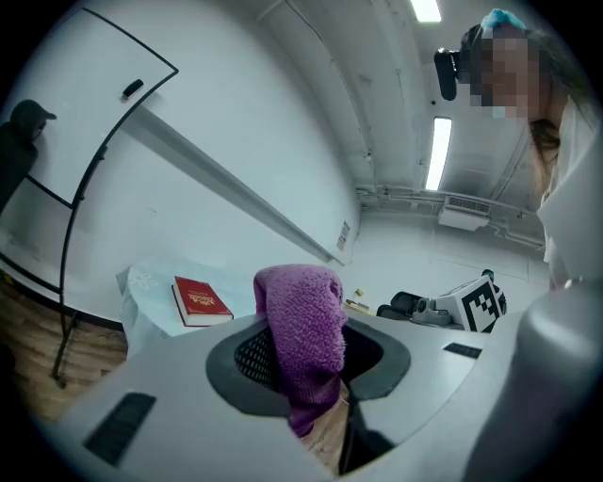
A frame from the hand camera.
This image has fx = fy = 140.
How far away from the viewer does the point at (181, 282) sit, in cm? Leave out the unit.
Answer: 45.9
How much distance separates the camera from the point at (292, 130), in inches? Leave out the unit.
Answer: 51.0
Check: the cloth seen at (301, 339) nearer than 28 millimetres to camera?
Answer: no
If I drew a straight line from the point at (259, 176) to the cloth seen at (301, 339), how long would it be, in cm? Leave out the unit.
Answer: 128.5
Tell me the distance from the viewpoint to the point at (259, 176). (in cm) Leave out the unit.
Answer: 114.3
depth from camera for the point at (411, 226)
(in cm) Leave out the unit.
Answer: 280.9
